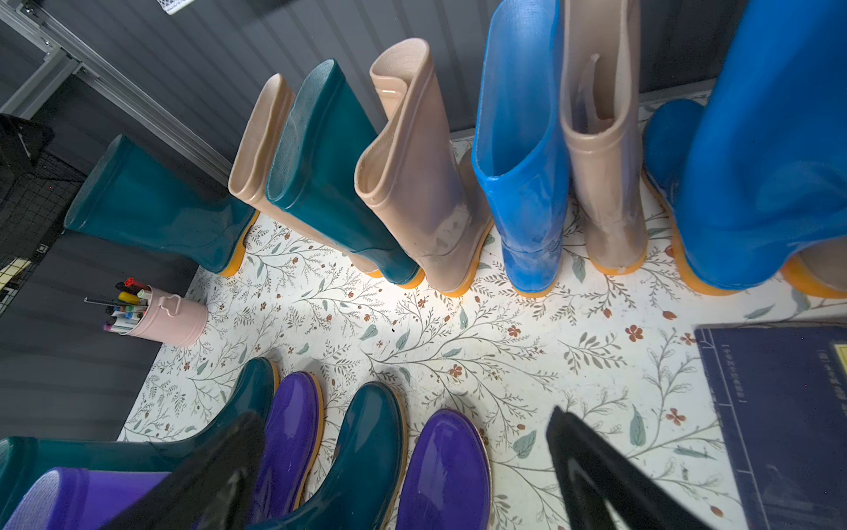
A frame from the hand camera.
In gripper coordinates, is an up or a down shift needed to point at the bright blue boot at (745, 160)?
up
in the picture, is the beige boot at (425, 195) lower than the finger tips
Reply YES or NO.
NO
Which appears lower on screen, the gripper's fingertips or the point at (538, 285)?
the gripper's fingertips
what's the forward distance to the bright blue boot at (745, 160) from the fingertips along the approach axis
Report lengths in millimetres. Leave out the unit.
181
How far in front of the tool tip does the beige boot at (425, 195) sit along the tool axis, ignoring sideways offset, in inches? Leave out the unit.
7.9
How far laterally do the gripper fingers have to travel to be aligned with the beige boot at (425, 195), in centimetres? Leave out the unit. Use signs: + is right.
1.1
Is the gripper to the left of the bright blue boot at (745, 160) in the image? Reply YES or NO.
YES
